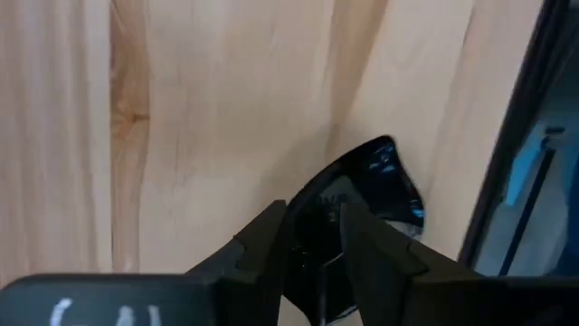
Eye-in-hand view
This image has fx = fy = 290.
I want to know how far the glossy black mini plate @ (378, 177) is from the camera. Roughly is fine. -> 16cm.
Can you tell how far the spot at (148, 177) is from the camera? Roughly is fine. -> 14cm.
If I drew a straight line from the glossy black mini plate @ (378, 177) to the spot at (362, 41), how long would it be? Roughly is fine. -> 7cm.
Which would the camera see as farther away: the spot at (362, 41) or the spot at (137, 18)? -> The spot at (362, 41).
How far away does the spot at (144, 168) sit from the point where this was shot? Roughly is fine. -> 14cm.
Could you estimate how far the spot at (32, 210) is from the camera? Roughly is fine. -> 13cm.
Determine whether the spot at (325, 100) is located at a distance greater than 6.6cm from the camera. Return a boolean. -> True
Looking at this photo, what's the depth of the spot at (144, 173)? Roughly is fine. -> 14cm.
